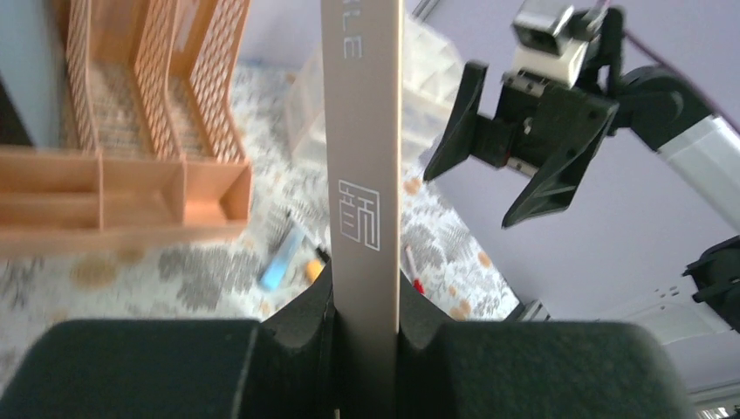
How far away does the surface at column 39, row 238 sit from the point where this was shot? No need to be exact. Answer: Around 0.35 meters.
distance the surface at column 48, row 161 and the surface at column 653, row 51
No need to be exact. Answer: Around 0.92 meters.
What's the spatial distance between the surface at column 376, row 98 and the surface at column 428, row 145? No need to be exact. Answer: Around 0.68 meters.
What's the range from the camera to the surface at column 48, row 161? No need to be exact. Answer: Around 0.35 meters.
